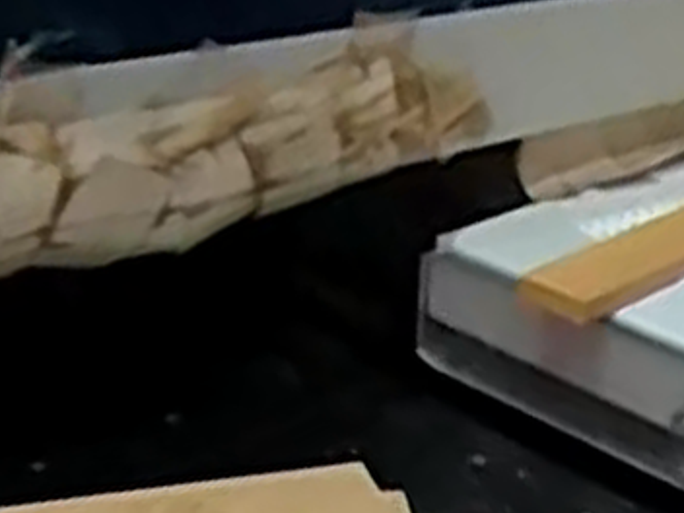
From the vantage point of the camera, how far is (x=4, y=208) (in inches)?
26.80

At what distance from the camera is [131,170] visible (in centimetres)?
71.4

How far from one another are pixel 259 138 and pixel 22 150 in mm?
128

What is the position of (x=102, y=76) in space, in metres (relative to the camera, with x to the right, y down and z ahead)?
(-0.102, -0.077, 0.694)

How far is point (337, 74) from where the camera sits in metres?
0.787

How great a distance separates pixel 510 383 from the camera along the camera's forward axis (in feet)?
2.888

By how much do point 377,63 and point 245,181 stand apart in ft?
0.336

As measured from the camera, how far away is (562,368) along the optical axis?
84.8cm

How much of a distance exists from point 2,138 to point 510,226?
345 mm

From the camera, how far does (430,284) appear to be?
2.907ft

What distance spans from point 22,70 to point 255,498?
0.202m

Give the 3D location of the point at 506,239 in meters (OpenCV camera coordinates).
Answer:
(0.096, -0.010, 0.903)

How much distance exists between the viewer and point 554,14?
0.883 meters

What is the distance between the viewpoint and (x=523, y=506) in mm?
822

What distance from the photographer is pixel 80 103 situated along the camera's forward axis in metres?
0.696

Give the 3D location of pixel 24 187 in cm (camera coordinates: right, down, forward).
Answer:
(-13.2, -2.9, 68.5)
